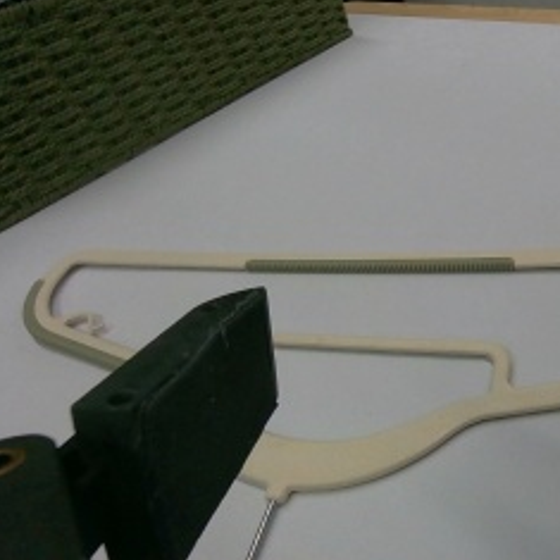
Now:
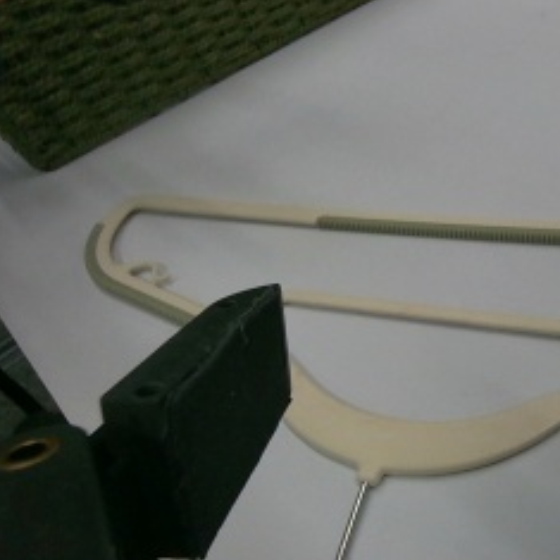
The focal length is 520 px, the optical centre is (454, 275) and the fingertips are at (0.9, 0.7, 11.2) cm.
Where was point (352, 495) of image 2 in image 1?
[261, 513]
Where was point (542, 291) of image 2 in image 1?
[444, 315]
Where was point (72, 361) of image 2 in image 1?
[7, 411]
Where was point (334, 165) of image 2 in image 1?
[265, 213]
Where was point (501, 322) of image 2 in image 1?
[405, 346]
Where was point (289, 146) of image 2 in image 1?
[225, 197]
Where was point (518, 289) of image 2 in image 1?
[423, 315]
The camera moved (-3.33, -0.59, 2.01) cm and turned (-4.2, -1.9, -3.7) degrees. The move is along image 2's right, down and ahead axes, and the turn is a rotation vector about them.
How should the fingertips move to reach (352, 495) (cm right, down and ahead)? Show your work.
Same point in image 1: (261, 513)
Lens distortion: small
Corrected for the turn = (261, 513) rotated by (4.2, 1.9, 3.7) degrees = (273, 454)
Disparity in x = 273 - 352 = -79 px
Pixels from centre = 273 - 454 = -181 px
Depth = (focal length * move right - pixels from centre * move ahead) / disparity = (520 * (-3.33) - (-181) * 2.01) / (-79) = (-1731.6 - (-363.81)) / (-79) = -1367.79 / (-79) = 17.3 cm
Right of the camera = (x - centre x) * depth / focal length = (352 - 454) * 17.3 / 520 = -3.4 cm
Down from the camera = (y - centre y) * depth / focal length = (495 - 275) * 17.3 / 520 = 7.3 cm
Offset = (right, down, depth) - fingertips = (-3.4, 7.3, 17.3) - (0.9, 0.7, 11.2) = (-4.3, 6.6, 6.1) cm
Would closing now pinch that exact spot? no
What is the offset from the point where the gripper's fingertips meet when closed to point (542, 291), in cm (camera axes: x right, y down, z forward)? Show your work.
Same point in image 1: (444, 315)
Lens distortion: small
Corrected for the turn = (444, 315) rotated by (4.2, 1.9, 3.7) degrees = (460, 277)
Disparity in x = 460 - 542 = -82 px
Pixels from centre = 460 - 454 = 6 px
Depth = (focal length * move right - pixels from centre * move ahead) / disparity = (520 * (-3.33) - 6 * 2.01) / (-82) = (-1731.6 - 12.06) / (-82) = -1743.66 / (-82) = 21.3 cm
Right of the camera = (x - centre x) * depth / focal length = (542 - 454) * 21.3 / 520 = 3.6 cm
Down from the camera = (y - centre y) * depth / focal length = (291 - 275) * 21.3 / 520 = 0.7 cm
Offset = (right, down, depth) - fingertips = (3.6, 0.7, 21.3) - (0.9, 0.7, 11.2) = (2.7, 0.0, 10.1) cm
Would closing now pinch that exact spot? no
